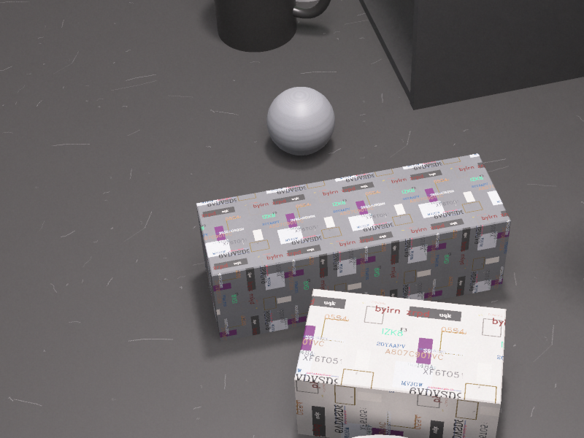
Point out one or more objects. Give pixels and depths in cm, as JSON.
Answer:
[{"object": "ball", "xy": [301, 120], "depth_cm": 91.2}]

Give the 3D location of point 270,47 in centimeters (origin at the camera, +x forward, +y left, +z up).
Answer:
(105.2, 2.0, 16.0)

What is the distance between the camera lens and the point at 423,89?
0.973 metres

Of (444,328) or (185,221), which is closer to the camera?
(444,328)

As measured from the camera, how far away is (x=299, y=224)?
79.6cm

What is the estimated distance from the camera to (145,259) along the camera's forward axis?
87.8 cm

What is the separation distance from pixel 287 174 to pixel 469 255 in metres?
0.194

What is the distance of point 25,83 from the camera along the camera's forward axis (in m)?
1.035

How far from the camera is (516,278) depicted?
0.849 meters

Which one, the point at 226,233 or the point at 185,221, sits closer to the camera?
the point at 226,233

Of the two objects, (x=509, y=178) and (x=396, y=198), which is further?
(x=509, y=178)

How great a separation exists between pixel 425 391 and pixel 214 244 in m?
0.182

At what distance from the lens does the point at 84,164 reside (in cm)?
95.6

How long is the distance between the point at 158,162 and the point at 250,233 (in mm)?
191

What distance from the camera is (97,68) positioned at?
1047 millimetres

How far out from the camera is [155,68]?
1.043 meters

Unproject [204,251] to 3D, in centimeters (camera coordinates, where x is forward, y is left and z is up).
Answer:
(82.9, 6.4, -2.4)

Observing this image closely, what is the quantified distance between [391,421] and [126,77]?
0.454m
